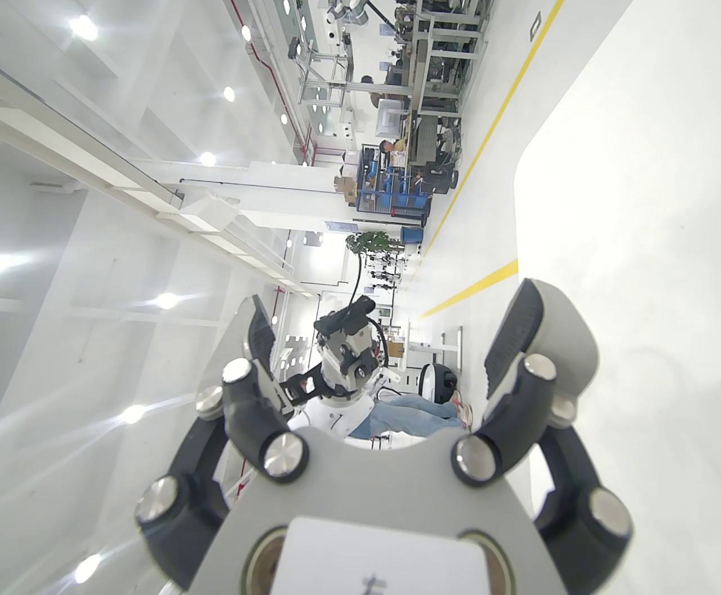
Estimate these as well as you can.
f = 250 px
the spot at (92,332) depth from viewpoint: 3.32 m
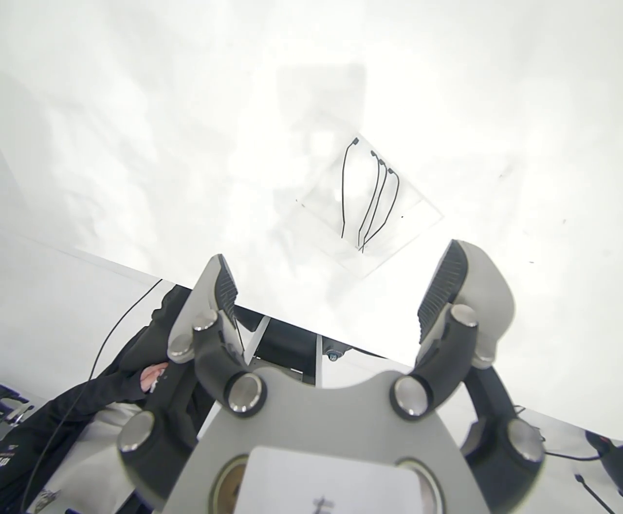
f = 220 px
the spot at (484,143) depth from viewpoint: 0.17 m
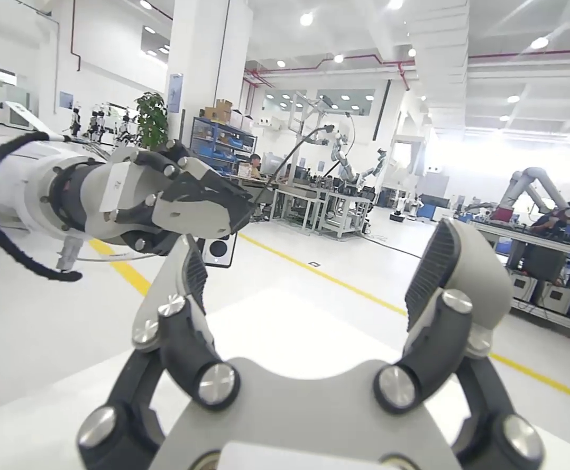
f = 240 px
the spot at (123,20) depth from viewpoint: 5.73 m
